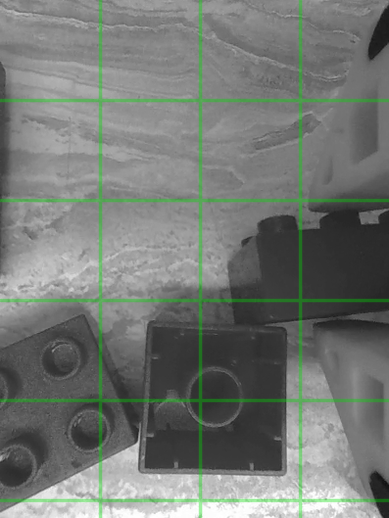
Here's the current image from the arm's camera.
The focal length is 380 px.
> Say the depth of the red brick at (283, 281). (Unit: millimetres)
Roughly 81 mm
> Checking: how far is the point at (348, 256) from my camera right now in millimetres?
Roughly 84 mm
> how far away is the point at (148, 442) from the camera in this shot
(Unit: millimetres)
Roughly 80 mm
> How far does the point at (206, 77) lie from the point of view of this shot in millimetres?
Roughly 126 mm
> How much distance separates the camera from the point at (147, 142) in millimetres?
Roughly 119 mm
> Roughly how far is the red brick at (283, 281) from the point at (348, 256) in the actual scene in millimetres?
Roughly 16 mm
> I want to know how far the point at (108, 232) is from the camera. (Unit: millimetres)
Roughly 111 mm
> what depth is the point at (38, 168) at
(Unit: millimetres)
Roughly 113 mm
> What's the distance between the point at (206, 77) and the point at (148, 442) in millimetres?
Roughly 109 mm
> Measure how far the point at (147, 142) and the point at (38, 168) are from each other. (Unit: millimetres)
Roughly 33 mm
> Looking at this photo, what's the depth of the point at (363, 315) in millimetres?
Roughly 114 mm
